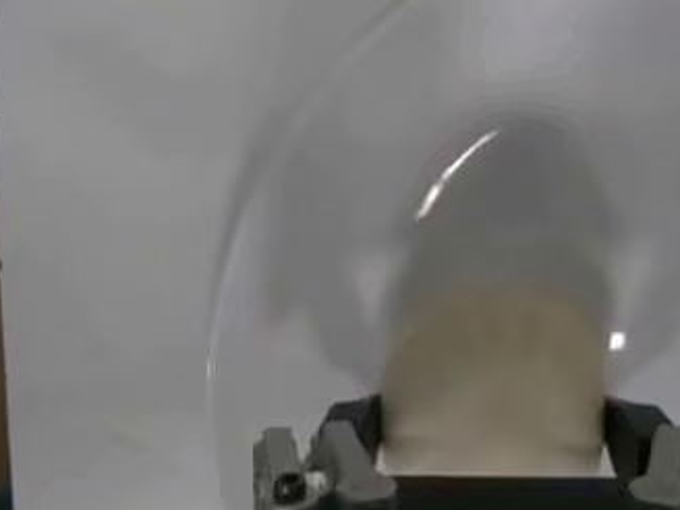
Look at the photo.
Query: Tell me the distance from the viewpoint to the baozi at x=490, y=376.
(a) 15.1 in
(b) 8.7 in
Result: b
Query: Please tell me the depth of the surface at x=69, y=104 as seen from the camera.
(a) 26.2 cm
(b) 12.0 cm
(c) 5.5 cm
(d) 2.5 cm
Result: a
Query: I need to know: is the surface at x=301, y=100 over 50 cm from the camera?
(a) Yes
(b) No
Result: b
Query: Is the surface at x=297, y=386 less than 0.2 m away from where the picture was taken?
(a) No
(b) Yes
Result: a
